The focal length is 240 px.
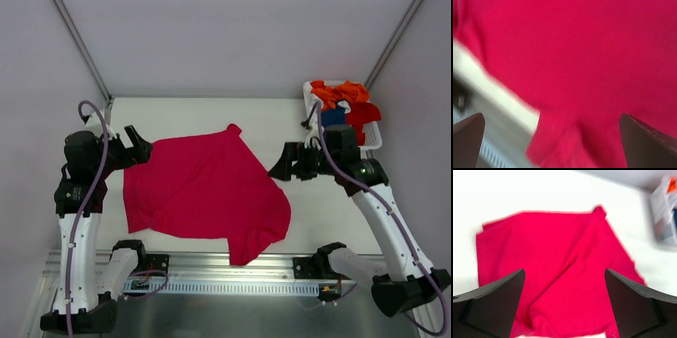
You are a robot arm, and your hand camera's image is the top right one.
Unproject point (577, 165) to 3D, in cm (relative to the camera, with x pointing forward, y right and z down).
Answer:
(40.0, 2.0, 13.9)

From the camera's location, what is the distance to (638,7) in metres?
0.355

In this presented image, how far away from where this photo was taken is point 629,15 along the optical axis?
0.362 meters

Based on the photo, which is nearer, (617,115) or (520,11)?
(617,115)

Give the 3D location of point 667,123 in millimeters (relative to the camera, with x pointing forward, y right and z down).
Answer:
(339, 144, 55)

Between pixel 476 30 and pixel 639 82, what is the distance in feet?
1.219

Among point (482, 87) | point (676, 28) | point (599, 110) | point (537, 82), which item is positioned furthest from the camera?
point (482, 87)

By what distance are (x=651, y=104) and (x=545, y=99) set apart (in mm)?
188

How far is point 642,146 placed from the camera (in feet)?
0.367

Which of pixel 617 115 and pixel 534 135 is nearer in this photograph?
pixel 617 115

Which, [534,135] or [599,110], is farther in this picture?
[534,135]

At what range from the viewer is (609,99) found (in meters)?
0.384

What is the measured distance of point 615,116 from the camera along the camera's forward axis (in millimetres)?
379

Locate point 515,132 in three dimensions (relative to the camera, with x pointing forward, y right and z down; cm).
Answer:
(48.6, -10.3, 10.1)

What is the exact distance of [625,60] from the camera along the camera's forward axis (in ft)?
1.211

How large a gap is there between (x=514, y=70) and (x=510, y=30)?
8.1 centimetres

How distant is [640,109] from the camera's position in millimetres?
359

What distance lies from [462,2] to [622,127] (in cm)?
53.8

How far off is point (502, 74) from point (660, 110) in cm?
31.8

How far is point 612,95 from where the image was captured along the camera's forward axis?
1.252 ft

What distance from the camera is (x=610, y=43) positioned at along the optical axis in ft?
1.247

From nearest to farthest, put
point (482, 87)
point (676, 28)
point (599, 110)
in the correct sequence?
point (676, 28) → point (599, 110) → point (482, 87)

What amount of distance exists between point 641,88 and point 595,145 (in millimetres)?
118
